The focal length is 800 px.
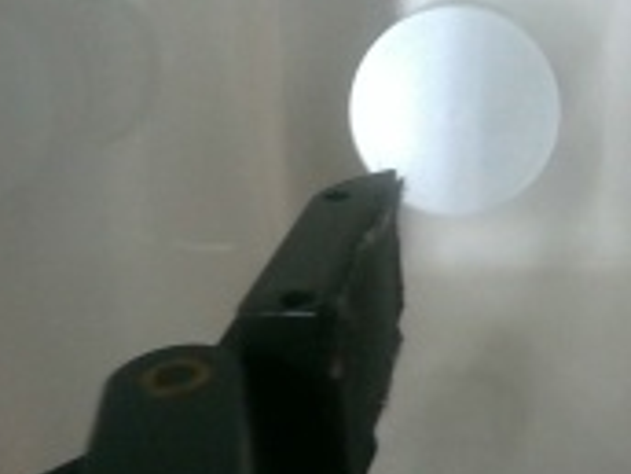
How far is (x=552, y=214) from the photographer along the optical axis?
0.687ft

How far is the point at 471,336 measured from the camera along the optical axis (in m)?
0.23

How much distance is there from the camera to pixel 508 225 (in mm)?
212

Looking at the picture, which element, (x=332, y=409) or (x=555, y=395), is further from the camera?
(x=555, y=395)

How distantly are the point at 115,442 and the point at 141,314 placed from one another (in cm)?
17.5

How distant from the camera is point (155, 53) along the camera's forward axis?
212 mm

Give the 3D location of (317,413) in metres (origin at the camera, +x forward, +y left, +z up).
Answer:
(0.079, -0.001, -0.017)

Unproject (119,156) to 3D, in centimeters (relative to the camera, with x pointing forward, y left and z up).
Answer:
(22.3, 4.9, 2.1)

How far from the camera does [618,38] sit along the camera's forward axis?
0.629 ft

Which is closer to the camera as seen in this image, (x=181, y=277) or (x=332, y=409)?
(x=332, y=409)

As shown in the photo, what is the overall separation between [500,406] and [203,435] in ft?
0.59

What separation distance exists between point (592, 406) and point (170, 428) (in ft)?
0.61

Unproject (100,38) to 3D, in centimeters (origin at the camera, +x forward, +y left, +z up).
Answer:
(21.3, 5.2, 5.0)

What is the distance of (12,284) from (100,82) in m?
0.06

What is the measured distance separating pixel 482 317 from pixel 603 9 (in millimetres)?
91

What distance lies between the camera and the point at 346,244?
89 mm

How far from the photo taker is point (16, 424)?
25.4 cm

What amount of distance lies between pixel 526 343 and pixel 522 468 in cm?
4.1

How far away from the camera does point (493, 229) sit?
0.701 ft

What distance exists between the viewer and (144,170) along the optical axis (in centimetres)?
22.3
